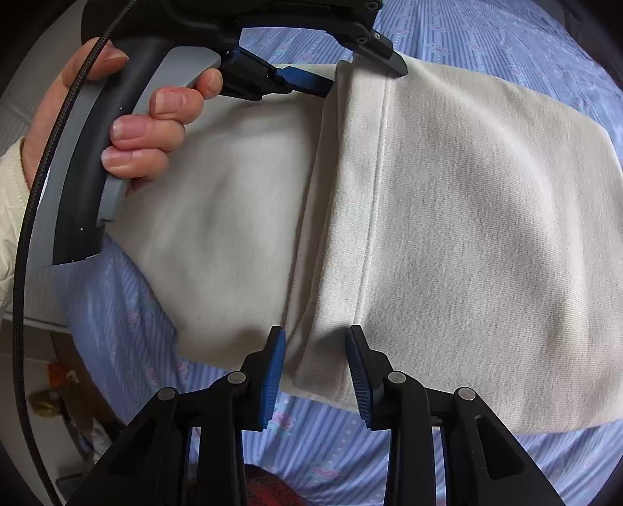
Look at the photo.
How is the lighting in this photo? Fairly bright, with soft shadows
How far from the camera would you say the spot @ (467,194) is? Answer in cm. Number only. 11
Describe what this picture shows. A folded cream or beige fabric item lies on a blue striped cloth, with a gripper's black and blue fingers at the bottom and a hand holding another gripper device at the top left.
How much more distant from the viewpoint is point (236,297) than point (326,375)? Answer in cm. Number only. 3
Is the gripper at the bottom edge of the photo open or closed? It is open, with a gap between its two fingertips.
